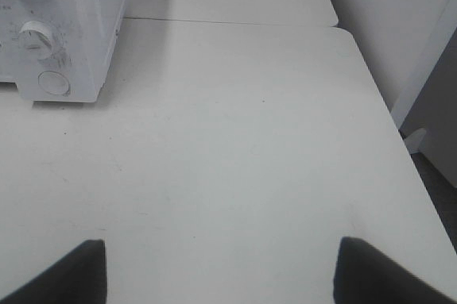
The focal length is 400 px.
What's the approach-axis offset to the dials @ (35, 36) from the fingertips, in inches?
~13.8 in
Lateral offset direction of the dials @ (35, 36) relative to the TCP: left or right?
Left
